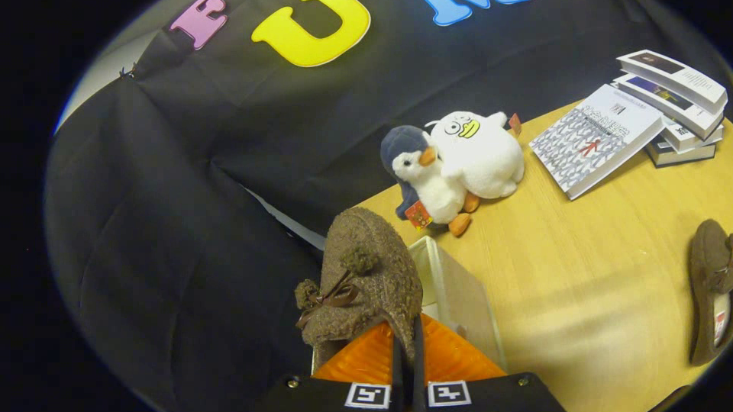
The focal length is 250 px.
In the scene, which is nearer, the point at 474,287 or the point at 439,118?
the point at 474,287

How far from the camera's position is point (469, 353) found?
85 mm

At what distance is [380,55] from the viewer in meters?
0.565

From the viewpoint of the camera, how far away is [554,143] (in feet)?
1.184

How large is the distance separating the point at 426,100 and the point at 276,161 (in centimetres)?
53.2

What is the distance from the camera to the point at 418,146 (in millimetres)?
390

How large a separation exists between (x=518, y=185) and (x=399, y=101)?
16.87 inches

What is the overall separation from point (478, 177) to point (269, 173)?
71.4 cm

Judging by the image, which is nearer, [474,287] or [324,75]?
[474,287]

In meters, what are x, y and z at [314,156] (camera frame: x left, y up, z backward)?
(0.173, 0.188, -0.801)

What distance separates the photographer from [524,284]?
299 millimetres

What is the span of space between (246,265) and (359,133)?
600 mm

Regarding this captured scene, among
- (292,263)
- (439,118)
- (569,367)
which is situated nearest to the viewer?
(569,367)

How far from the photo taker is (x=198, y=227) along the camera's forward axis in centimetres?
67.0

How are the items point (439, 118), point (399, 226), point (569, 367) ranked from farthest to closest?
point (439, 118), point (399, 226), point (569, 367)

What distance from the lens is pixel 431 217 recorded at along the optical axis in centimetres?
44.2

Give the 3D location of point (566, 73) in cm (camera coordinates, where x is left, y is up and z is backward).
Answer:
(-55.6, 47.2, -45.4)

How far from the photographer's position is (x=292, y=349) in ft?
2.294

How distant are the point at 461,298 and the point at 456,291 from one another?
15mm

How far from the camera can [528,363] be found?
0.709 ft

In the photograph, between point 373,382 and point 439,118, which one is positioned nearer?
point 373,382

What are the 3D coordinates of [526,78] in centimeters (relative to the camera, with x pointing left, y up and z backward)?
(-43.0, 43.5, -51.7)

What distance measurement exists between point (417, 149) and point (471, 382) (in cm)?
37.7
